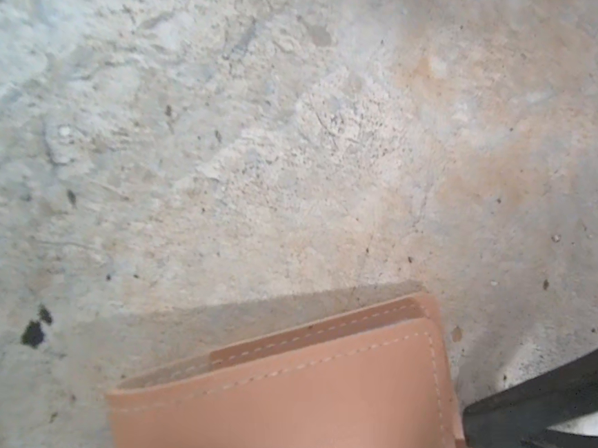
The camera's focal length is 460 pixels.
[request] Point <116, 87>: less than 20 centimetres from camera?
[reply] Yes
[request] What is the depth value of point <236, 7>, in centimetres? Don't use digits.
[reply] Eleven centimetres
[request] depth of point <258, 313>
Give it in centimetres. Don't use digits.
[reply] Eleven centimetres
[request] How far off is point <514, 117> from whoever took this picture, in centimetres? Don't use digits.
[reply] Thirteen centimetres
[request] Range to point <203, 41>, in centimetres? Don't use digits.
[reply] Eleven centimetres
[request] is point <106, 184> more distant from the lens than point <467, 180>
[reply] No
